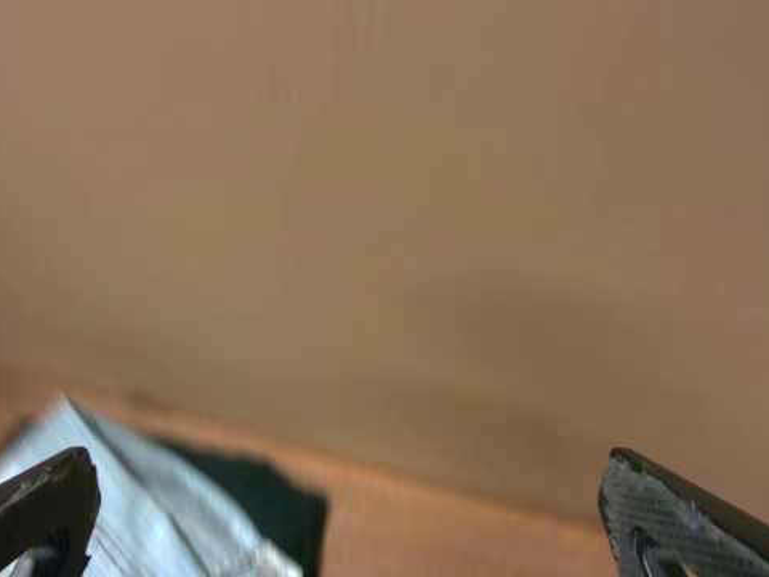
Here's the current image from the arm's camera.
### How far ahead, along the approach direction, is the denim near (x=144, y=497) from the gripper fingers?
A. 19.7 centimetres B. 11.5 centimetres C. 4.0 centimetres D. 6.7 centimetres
A.

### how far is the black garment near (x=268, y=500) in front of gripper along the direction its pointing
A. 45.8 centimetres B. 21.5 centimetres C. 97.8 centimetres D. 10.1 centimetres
B.

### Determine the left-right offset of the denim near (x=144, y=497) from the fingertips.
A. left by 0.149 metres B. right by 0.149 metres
A.

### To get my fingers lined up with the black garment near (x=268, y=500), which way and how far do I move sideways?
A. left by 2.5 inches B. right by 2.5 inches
A.

